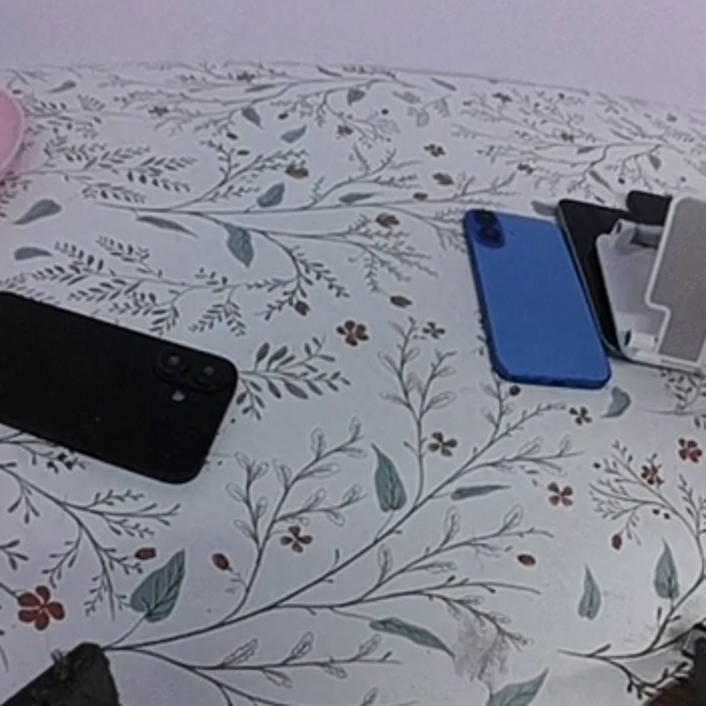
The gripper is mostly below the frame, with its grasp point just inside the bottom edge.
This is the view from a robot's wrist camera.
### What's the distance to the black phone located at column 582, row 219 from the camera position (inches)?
18.5 in.

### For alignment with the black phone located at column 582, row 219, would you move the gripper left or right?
Right.

